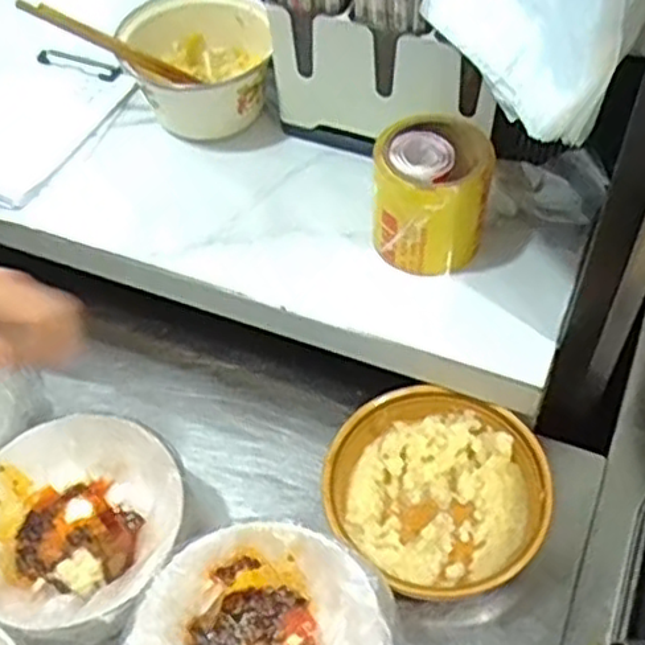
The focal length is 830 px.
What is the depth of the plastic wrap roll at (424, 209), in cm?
68.5
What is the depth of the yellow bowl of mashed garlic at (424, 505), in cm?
67.0
